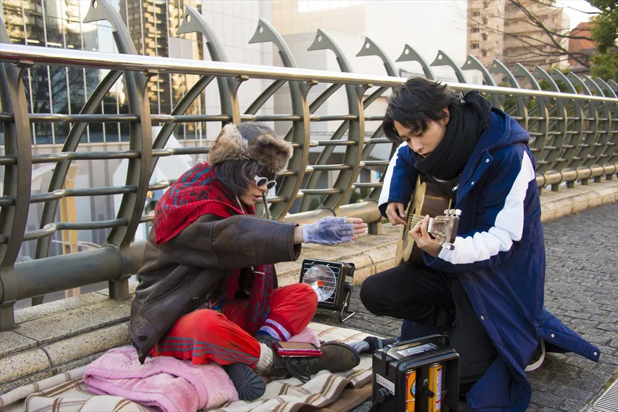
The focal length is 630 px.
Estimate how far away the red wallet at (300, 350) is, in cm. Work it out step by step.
Opposite edges: (274, 349), (321, 349)
Physical size ≈ 22.8 cm
Size in the image = 321 − 274 = 47 px
Depth = focal length × physical size ÷ size in the image = 630 × 22.8 ÷ 47 = 305.6 cm
